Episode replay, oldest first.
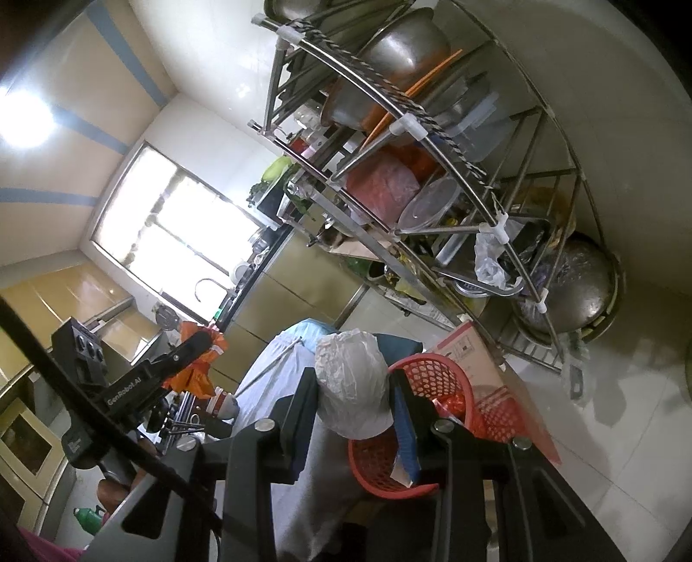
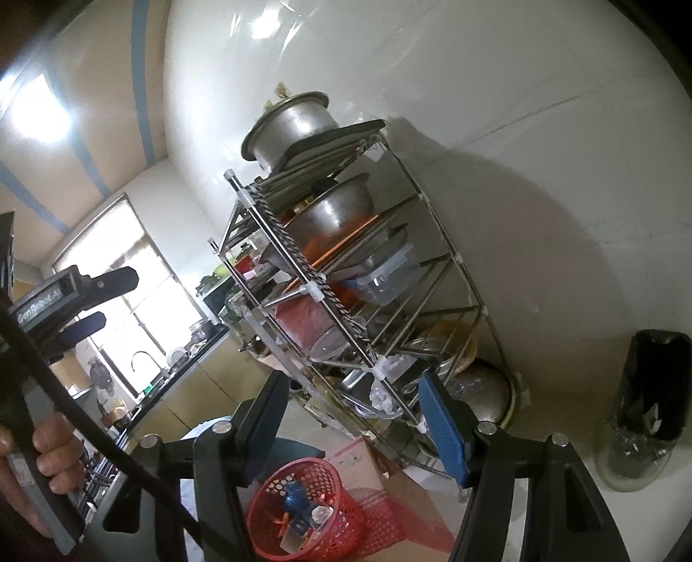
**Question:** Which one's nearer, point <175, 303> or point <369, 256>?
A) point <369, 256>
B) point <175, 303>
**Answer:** A

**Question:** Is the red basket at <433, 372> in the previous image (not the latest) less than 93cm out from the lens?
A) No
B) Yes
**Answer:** B

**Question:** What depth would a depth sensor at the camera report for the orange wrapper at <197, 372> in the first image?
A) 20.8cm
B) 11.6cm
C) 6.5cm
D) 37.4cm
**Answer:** A

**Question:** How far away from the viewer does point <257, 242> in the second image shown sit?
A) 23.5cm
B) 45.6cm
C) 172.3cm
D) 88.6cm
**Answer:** D

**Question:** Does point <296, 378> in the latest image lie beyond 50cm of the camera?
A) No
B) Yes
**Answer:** B

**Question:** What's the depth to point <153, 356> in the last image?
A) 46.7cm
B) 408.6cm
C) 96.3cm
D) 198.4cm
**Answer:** D

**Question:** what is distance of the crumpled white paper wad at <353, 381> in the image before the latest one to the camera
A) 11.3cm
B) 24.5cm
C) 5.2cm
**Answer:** A

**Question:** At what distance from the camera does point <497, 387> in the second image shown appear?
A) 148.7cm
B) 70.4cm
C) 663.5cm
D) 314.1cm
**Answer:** B

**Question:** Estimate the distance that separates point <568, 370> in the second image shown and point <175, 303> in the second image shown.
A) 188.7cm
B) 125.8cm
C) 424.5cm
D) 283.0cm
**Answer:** D

